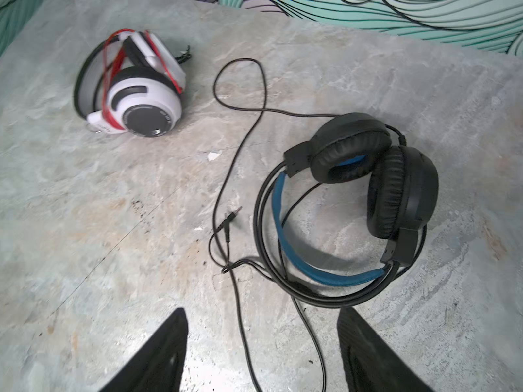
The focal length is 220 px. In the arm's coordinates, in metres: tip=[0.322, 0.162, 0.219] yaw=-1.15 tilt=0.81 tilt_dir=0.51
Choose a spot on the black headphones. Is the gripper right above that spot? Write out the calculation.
Black headphones: at (350, 150)
Going straight down, the gripper lands at: (274, 289)
Gap right in the picture ≈ 0.089 m
Gap up in the picture ≈ 0.136 m
Picture right, in the arm's axes = (cos(yaw), sin(yaw)) = (cos(-1.15), sin(-1.15)) = (0.408, -0.913)
Picture up, in the arm's axes = (-sin(yaw), cos(yaw)) = (0.913, 0.408)
Move = gap right × picture right + gap up × picture up = 0.089 × (0.408, -0.913) + 0.136 × (0.913, 0.408) = (0.160, -0.026) m
Goal = tip + move = (0.322, 0.162) + (0.160, -0.026) = (0.482, 0.136) m
Length of the move = √(0.160² + (-0.026)²) = 0.162 m
Lined up (within 0.02 m)? 0.162 ≥ 0.02, so no
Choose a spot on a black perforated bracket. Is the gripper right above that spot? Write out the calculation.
Black perforated bracket: at (298, 155)
Going straight down, the gripper lands at: (274, 289)
Gap right in the picture ≈ 0.037 m
Gap up in the picture ≈ 0.150 m
Picture right, in the arm's axes = (cos(yaw), sin(yaw)) = (cos(-1.15), sin(-1.15)) = (0.408, -0.913)
Picture up, in the arm's axes = (-sin(yaw), cos(yaw)) = (0.913, 0.408)
Move = gap right × picture right + gap up × picture up = 0.037 × (0.408, -0.913) + 0.150 × (0.913, 0.408) = (0.152, 0.027) m
Goal = tip + move = (0.322, 0.162) + (0.152, 0.027) = (0.474, 0.189) m
Length of the move = √(0.152² + 0.027²) = 0.154 m
Lined up (within 0.02 m)? 0.154 ≥ 0.02, so no
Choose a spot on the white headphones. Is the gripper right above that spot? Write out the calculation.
White headphones: at (130, 83)
Going straight down, the gripper lands at: (274, 289)
Gap right in the picture ≈ -0.184 m
Gap up in the picture ≈ 0.245 m
Picture right, in the arm's axes = (cos(yaw), sin(yaw)) = (cos(-1.15), sin(-1.15)) = (0.408, -0.913)
Picture up, in the arm's axes = (-sin(yaw), cos(yaw)) = (0.913, 0.408)
Move = gap right × picture right + gap up × picture up = -0.184 × (0.408, -0.913) + 0.245 × (0.913, 0.408) = (0.149, 0.268) m
Goal = tip + move = (0.322, 0.162) + (0.149, 0.268) = (0.471, 0.430) m
Length of the move = √(0.149² + 0.268²) = 0.307 m
Lined up (within 0.02 m)? 0.307 ≥ 0.02, so no
